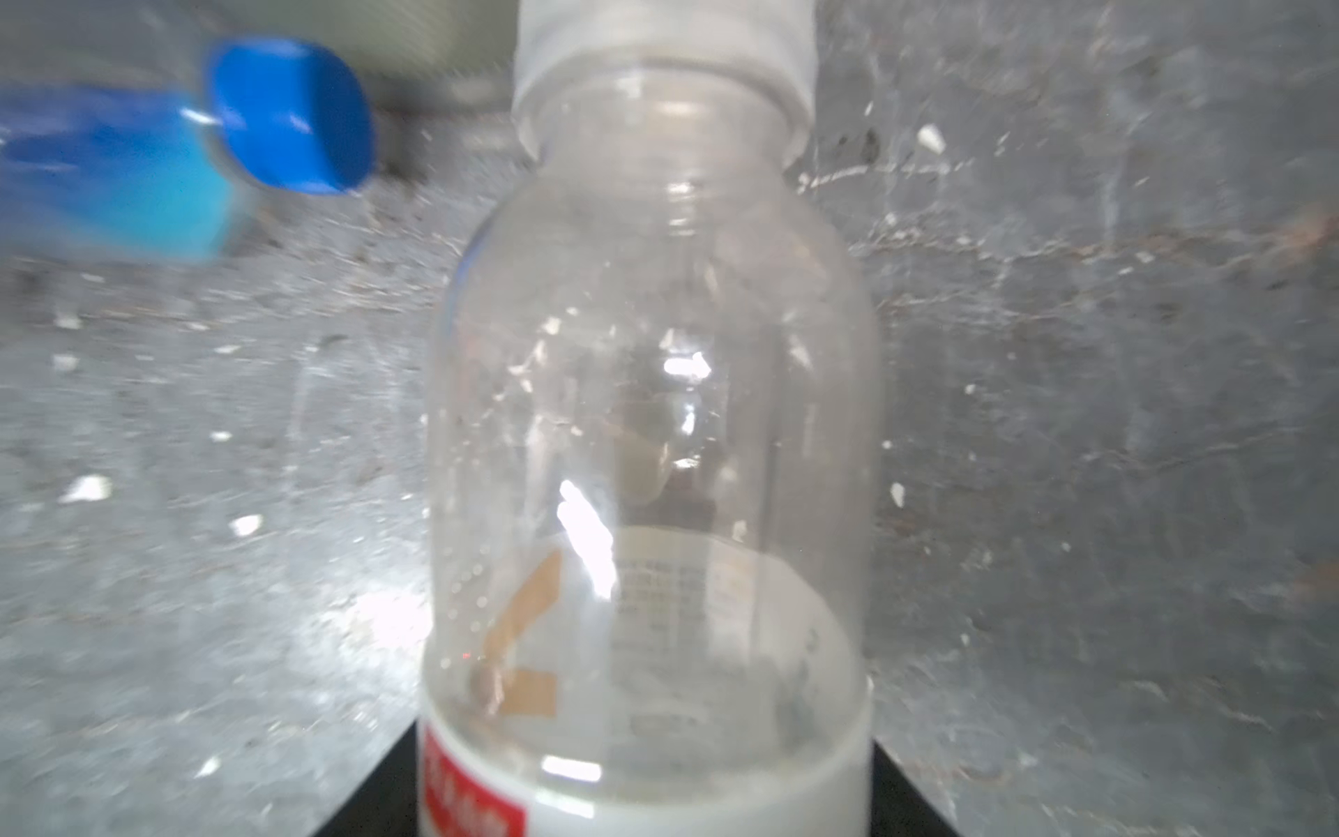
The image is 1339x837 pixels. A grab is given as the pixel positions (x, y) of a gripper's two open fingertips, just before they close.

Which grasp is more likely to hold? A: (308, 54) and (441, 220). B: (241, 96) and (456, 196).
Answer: B

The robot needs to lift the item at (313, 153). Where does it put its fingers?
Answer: [[243, 179], [446, 150]]

